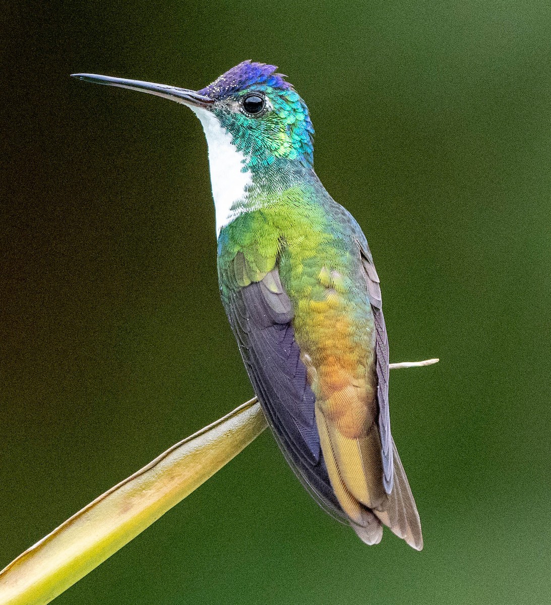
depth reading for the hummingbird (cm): 14
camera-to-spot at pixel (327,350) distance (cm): 14
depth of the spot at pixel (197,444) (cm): 11
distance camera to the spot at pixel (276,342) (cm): 14
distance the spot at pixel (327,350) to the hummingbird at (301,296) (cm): 1
